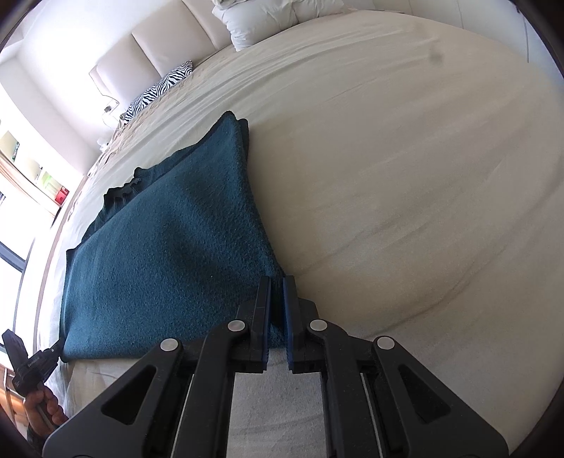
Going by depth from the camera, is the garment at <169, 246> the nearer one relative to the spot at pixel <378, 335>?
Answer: nope
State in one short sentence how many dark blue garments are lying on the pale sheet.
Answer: There is one dark blue garment on the sheet.
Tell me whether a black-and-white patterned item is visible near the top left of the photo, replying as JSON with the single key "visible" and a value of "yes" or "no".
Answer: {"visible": "yes"}
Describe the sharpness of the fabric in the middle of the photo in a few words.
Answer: Mostly sharp and clear
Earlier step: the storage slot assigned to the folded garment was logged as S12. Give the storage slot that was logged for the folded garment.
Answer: S12
